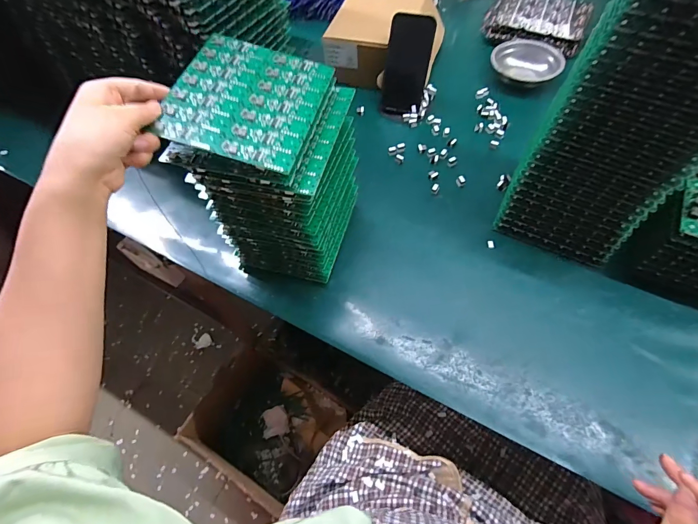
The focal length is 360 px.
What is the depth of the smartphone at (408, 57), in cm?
63.2
